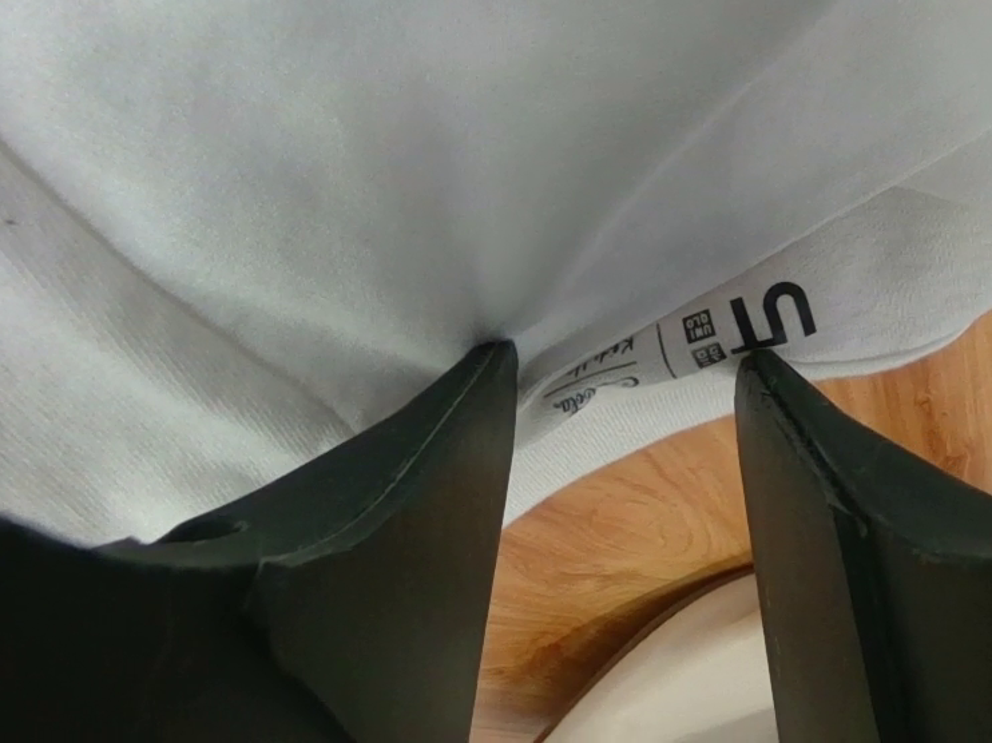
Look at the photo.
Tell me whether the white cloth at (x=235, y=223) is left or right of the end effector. left
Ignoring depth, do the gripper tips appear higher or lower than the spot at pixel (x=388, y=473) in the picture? higher
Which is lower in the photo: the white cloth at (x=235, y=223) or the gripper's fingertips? the gripper's fingertips
